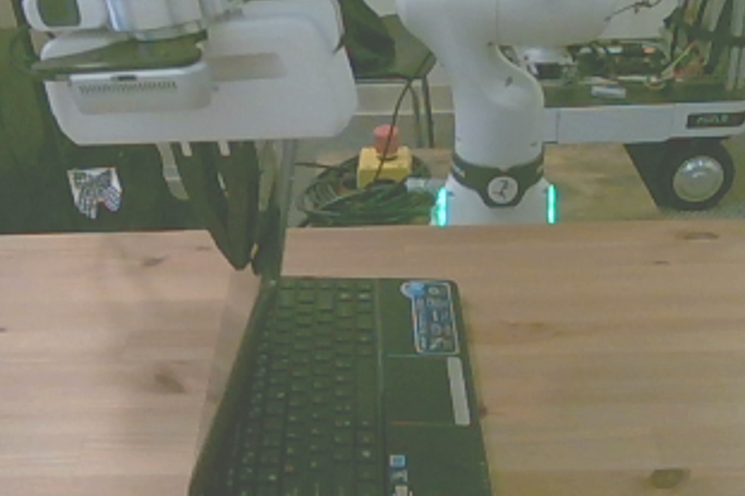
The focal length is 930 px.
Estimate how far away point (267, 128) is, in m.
0.560
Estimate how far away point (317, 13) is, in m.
0.524
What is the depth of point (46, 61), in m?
0.575
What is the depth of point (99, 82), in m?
0.579
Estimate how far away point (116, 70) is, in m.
0.573
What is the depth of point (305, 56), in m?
0.525
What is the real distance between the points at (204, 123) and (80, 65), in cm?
8.8
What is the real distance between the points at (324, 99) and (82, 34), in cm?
15.1
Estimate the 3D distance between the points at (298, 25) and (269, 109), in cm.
5.6
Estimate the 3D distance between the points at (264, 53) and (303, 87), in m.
0.029
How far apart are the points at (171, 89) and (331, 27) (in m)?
0.109
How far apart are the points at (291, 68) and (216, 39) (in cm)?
4.7
